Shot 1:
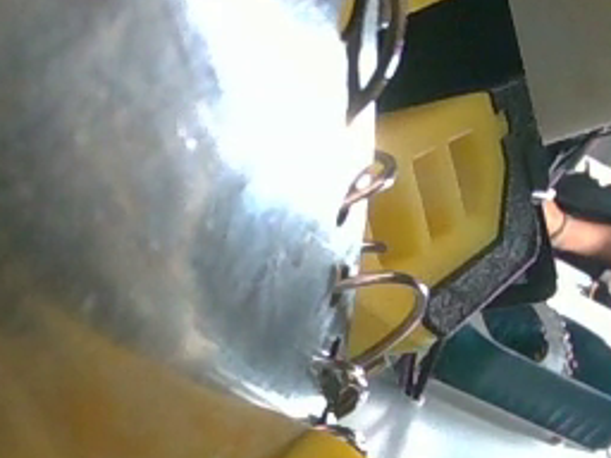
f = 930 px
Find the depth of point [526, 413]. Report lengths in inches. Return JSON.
{"value_in": 36.4}

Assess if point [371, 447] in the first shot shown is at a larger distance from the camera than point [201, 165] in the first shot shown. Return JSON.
{"value": true}

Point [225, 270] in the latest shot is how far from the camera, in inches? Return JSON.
{"value_in": 2.7}

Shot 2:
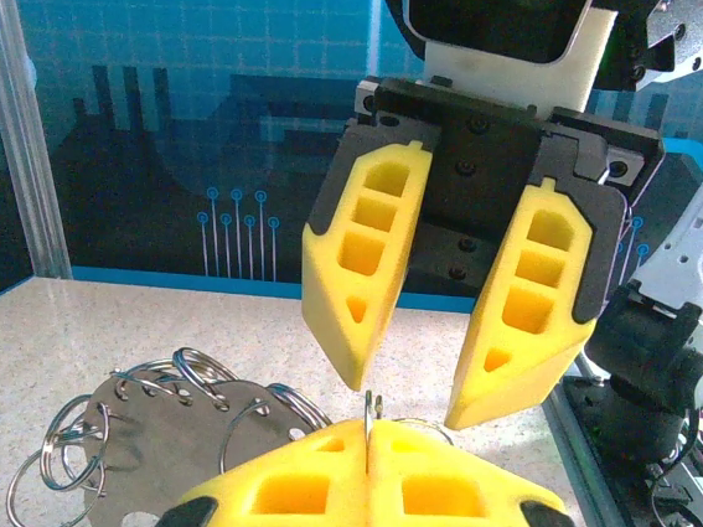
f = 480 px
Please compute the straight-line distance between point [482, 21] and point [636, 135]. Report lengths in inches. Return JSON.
{"value_in": 2.3}

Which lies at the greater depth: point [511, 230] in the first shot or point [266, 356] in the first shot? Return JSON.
{"value": "point [511, 230] in the first shot"}

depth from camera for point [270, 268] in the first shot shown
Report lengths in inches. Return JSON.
{"value_in": 2.9}

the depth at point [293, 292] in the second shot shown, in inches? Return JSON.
{"value_in": 29.1}

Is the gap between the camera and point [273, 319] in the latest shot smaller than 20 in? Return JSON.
{"value": false}

